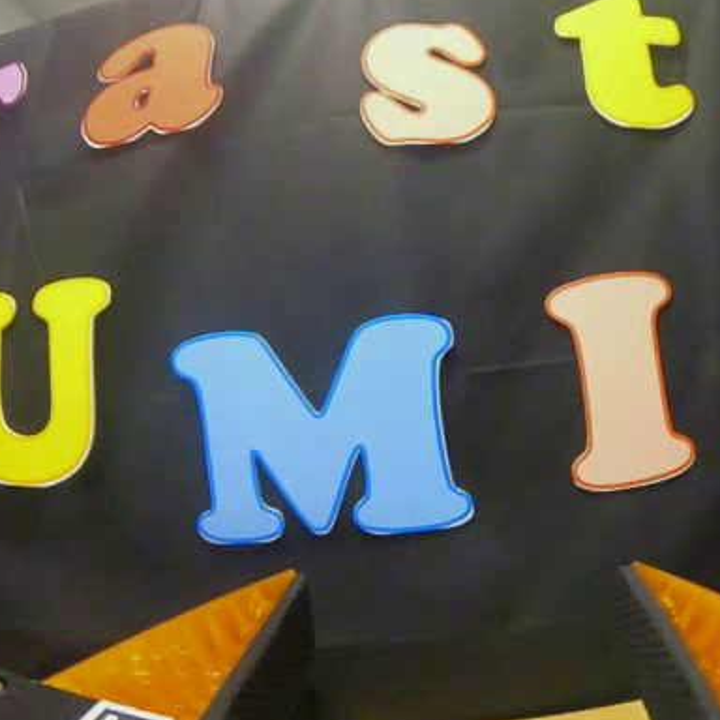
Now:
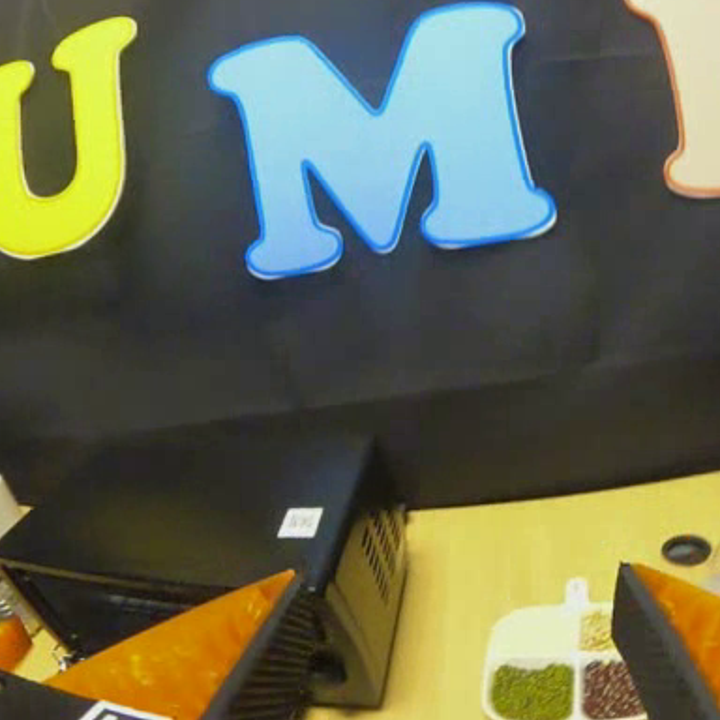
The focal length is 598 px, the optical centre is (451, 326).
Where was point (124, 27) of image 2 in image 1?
[100, 290]
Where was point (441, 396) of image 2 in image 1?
[368, 648]
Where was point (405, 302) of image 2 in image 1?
[339, 572]
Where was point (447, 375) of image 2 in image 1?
[373, 632]
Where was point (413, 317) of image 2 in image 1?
[345, 584]
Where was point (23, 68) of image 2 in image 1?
[5, 302]
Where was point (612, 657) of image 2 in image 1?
out of view
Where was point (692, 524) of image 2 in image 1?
out of view
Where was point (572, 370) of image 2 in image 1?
[485, 630]
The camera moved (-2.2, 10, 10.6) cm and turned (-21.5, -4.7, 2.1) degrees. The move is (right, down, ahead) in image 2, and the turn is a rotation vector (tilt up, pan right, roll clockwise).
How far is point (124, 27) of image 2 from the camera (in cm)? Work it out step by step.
Match in image 1: (100, 290)
Lens distortion: too large to triangulate
Depth ~ 53.3 cm
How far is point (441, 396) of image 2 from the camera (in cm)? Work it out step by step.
Match in image 1: (368, 648)
Lens distortion: too large to triangulate
Depth ~ 65.3 cm
